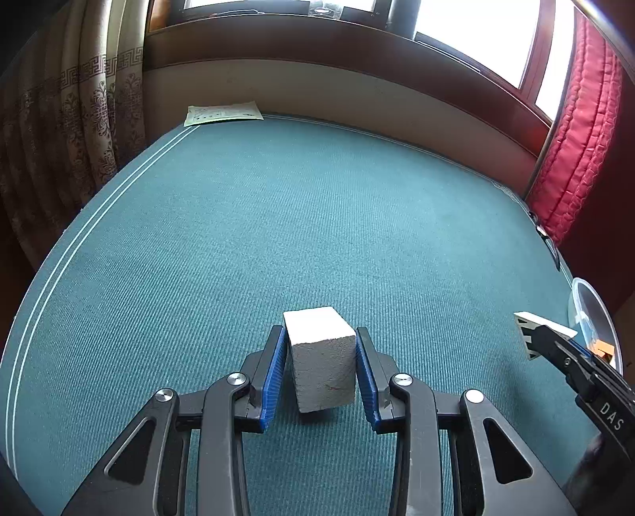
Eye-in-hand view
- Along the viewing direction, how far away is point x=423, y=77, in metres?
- 0.363 metres
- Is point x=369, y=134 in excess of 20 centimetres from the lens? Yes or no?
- Yes
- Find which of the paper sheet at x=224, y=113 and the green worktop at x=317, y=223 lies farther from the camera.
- The paper sheet
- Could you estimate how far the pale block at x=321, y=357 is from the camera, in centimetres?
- 10.4 centimetres
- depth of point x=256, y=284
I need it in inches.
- 6.4 inches
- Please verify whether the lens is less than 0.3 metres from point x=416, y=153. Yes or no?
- No
